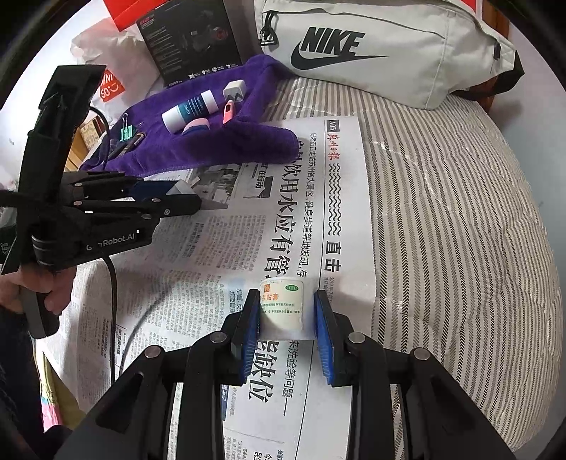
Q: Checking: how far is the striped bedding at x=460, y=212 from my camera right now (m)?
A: about 0.144 m
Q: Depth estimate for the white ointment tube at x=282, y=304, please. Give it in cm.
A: about 10.1 cm
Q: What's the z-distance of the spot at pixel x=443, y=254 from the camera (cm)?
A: about 13.1 cm
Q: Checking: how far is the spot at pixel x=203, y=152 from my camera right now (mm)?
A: about 193 mm
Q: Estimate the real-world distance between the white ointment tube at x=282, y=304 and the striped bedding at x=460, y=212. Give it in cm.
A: about 16.7 cm
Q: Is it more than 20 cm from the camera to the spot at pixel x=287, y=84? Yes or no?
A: yes
